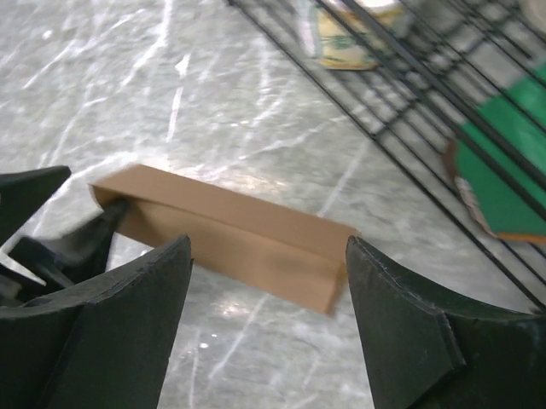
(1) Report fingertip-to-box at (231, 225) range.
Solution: About 89 millimeters.
